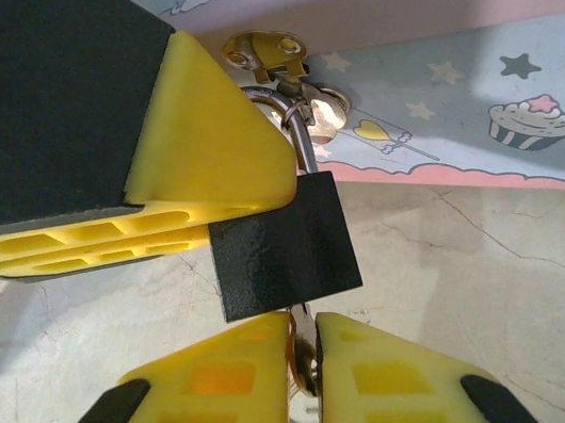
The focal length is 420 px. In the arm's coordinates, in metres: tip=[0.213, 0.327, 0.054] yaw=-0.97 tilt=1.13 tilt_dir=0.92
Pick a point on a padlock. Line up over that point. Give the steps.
Padlock: at (285, 257)
Going straight down, the gripper lands at: (304, 334)
Gap right in the image ≈ 0.006 m, after correcting for the viewing angle (in raw pixels, the point is left of the landing spot)
Gap up in the image ≈ 0.012 m
Image right, in the arm's axes = (cos(yaw), sin(yaw)) = (cos(-0.97), sin(-0.97)) = (0.565, -0.825)
Image up, in the arm's axes = (-sin(yaw), cos(yaw)) = (0.825, 0.565)
Move = gap right · image right + gap up · image up = 0.006 · (0.565, -0.825) + 0.012 · (0.825, 0.565) = (0.013, 0.002) m
New position = tip + move = (0.213, 0.327) + (0.013, 0.002) = (0.226, 0.329) m
Distance to move = √(0.013² + 0.002²) = 0.013 m
Lined up before the move (within 0.02 m)? 0.013 < 0.02, so yes
